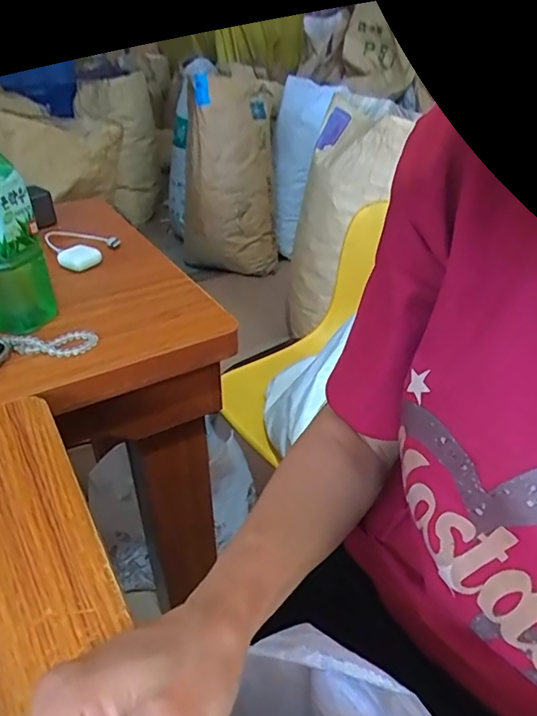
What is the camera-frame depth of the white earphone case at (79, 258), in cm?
66.5
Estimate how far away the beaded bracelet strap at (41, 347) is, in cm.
50.2
